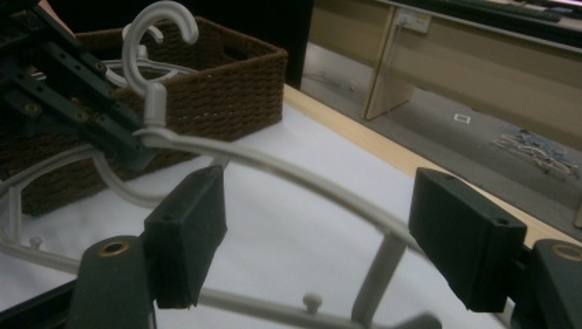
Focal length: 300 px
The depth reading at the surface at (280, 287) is 29.0 centimeters.
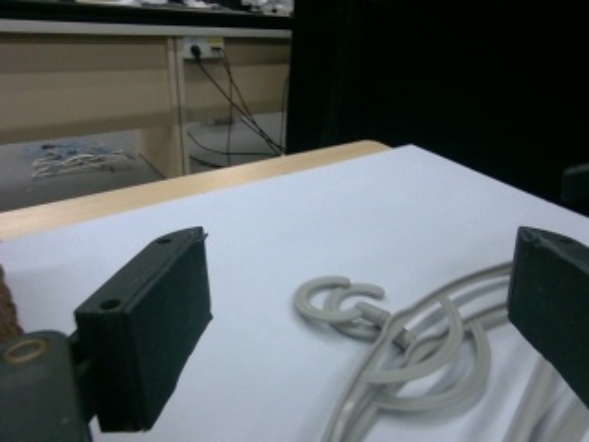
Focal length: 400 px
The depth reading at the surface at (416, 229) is 45.2 centimeters.
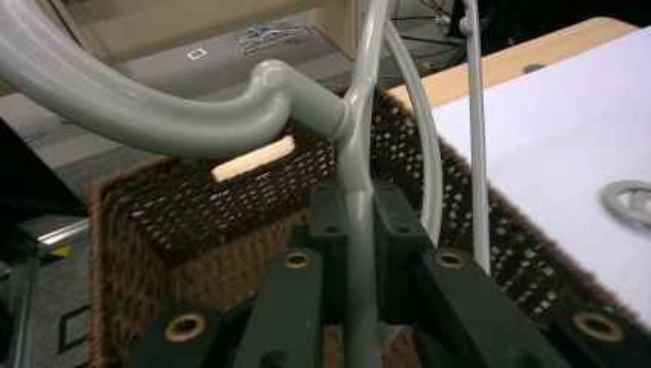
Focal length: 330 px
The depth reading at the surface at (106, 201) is 24.8 centimeters.
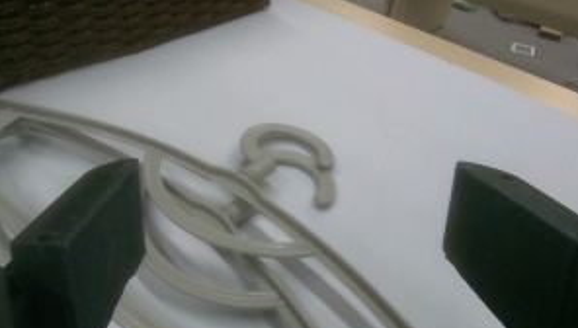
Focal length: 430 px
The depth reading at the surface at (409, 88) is 38.9 centimeters.
